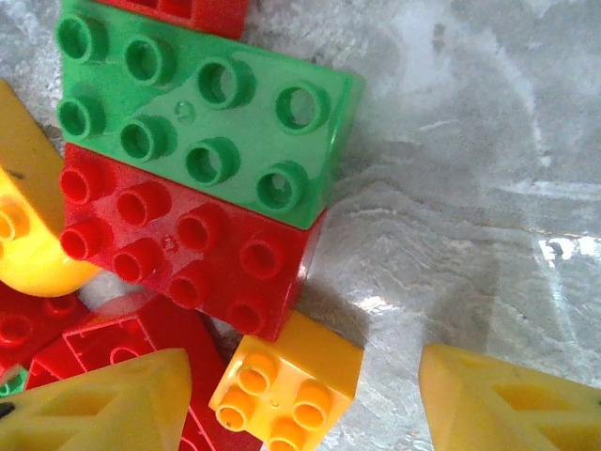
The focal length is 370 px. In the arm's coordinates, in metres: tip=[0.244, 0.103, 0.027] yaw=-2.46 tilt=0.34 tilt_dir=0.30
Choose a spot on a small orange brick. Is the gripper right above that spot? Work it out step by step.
Small orange brick: pixel (286, 385)
Going straight down, the gripper lands at: (305, 364)
Gap right in the picture: about -0.004 m
Gap up in the picture: about -0.005 m
Picture right, in the arm's axes = (cos(yaw), sin(yaw)) = (cos(-2.46), sin(-2.46)) = (-0.777, -0.630)
Picture up, in the arm's axes = (-sin(yaw), cos(yaw)) = (0.630, -0.777)
Move = gap right * picture right + gap up * picture up = -0.004 * (-0.777, -0.630) + (-0.005) * (0.630, -0.777) = (0.000, 0.006) m
Goal = tip + move = (0.244, 0.103) + (0.000, 0.006) = (0.244, 0.109) m
Length of the move = sqrt(0.000^2 + 0.006^2) = 0.006 m
Lined up (within 0.02 m)? 0.006 < 0.02, so yes
